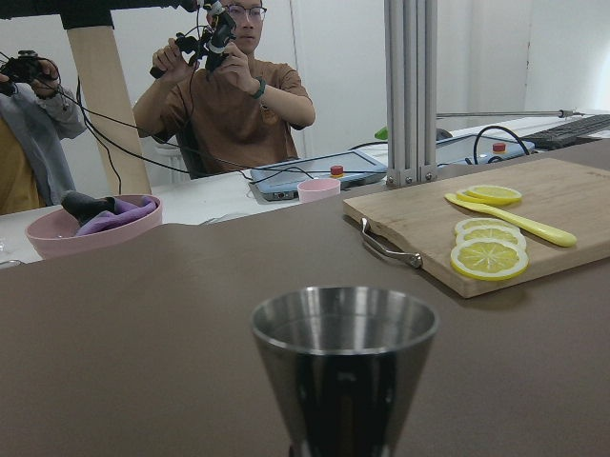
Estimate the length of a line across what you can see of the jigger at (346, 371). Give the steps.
Actual size ~ 5.5 cm
Opposite edges: (267, 371), (420, 371)
Size in pixels = 420 - 267 = 153 px
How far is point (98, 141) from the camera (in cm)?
101.9
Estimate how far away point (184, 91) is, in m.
1.49
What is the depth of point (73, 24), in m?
0.95
